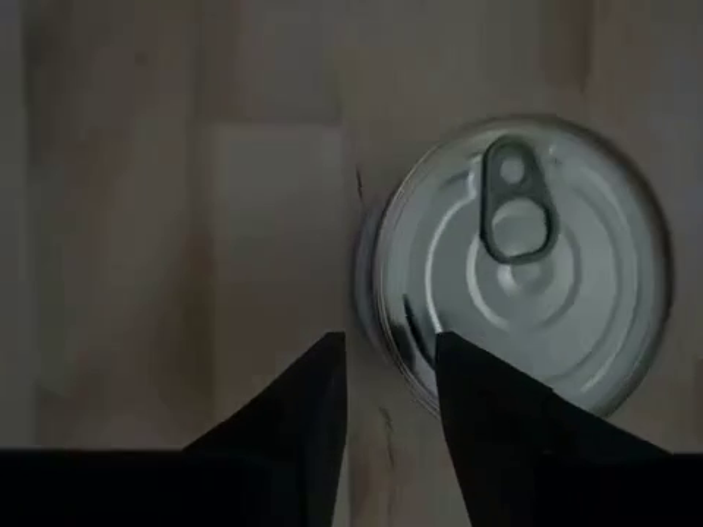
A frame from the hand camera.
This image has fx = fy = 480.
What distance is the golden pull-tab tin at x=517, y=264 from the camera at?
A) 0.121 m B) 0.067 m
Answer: A
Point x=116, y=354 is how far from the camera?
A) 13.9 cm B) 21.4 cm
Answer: A
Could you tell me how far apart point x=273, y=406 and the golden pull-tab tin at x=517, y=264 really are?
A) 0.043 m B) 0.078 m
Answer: B
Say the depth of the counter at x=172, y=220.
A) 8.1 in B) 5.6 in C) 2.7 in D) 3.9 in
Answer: B
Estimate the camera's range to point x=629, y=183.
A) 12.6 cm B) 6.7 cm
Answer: A
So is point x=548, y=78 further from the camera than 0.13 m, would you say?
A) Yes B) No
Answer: A
